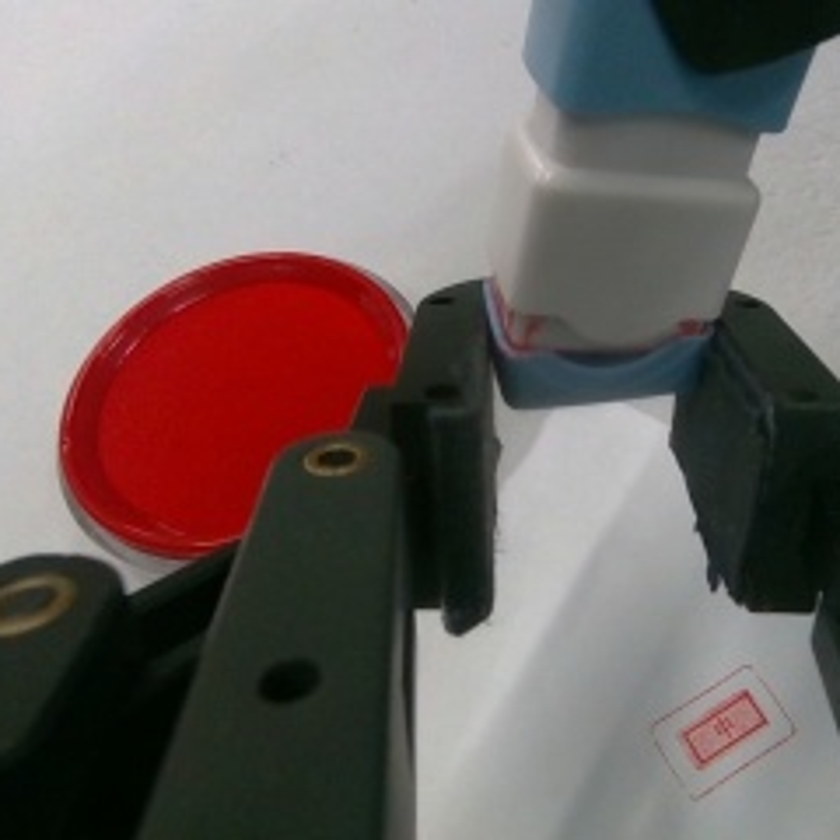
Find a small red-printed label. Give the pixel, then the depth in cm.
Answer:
<722, 726>, 13 cm
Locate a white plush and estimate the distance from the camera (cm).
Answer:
Not in this picture.
